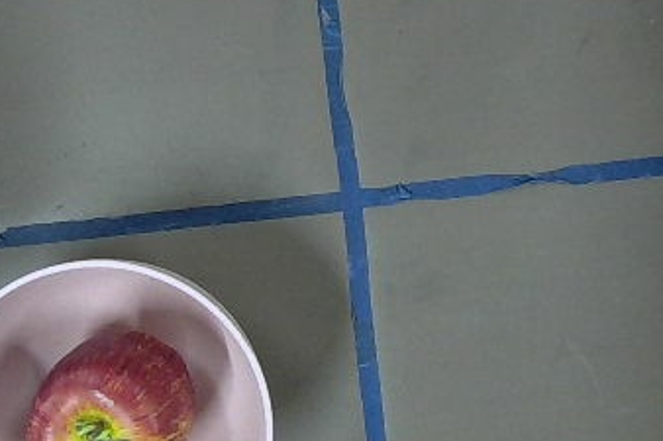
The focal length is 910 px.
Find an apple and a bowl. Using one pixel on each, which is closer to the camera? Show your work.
Apple: at (114, 412), depth ≈ 40.5 cm
Bowl: at (218, 347), depth ≈ 45.3 cm
Comparison: 40.5 < 45.3
Answer: apple
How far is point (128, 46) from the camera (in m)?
0.450
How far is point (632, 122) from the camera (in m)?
0.450
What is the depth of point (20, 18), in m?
0.449
